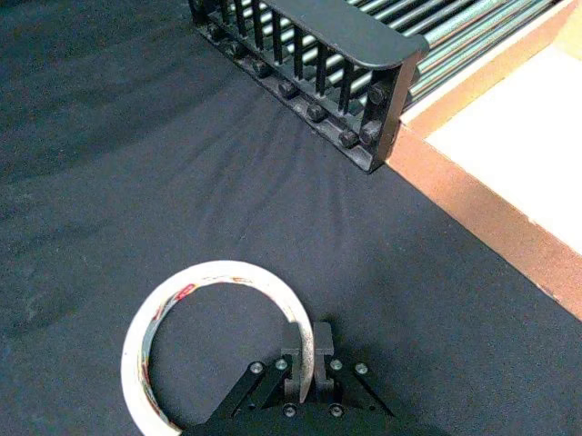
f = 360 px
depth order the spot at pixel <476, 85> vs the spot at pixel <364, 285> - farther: spot at pixel <476, 85>
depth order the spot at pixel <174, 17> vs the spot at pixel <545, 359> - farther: spot at pixel <174, 17>
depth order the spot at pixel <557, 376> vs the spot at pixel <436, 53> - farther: spot at pixel <436, 53>
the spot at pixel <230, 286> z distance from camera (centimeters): 19.9
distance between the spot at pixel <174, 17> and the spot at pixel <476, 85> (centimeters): 27.4
